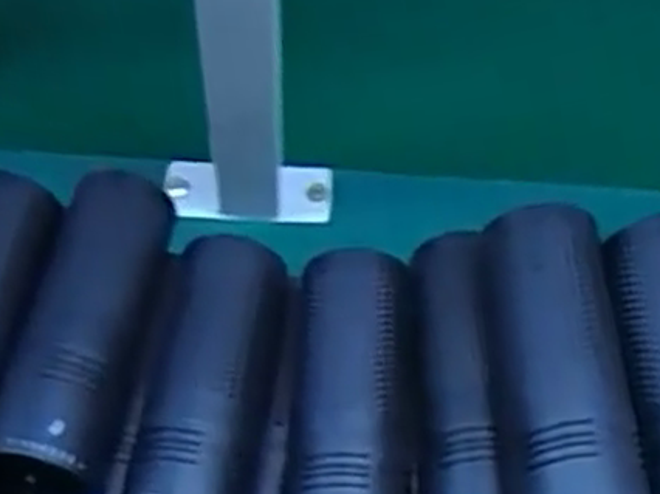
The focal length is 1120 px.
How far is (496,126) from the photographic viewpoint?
3.528 ft

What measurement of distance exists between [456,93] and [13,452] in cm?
65.9

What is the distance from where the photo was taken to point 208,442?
1.616 feet

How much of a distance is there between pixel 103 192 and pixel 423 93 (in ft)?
1.73

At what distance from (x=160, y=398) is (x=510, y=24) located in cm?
53.6

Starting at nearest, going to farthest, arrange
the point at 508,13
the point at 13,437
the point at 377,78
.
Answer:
the point at 13,437
the point at 508,13
the point at 377,78

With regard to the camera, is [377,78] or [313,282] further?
[377,78]

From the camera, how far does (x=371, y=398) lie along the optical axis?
51.0 cm

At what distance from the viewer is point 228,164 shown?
694 mm

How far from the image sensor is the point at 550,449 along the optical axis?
442 mm

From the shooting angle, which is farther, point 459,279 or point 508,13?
point 508,13

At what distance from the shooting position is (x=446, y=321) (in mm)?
520

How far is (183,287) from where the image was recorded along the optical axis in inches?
22.29

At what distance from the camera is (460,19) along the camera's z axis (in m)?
0.94

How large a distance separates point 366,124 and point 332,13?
0.15 metres

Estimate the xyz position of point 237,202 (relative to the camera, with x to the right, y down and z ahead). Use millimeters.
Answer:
(-58, -28, 713)

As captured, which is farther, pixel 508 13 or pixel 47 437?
pixel 508 13

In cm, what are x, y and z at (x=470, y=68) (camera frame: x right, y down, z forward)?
(12.2, -15.5, 100.5)

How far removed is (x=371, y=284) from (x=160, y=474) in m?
0.14

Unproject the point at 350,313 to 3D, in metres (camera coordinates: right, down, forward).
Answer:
(0.010, 0.032, 0.529)

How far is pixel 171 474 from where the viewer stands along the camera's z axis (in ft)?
1.59

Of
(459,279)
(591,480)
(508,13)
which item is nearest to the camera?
(591,480)

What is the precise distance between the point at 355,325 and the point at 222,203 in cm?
21.4
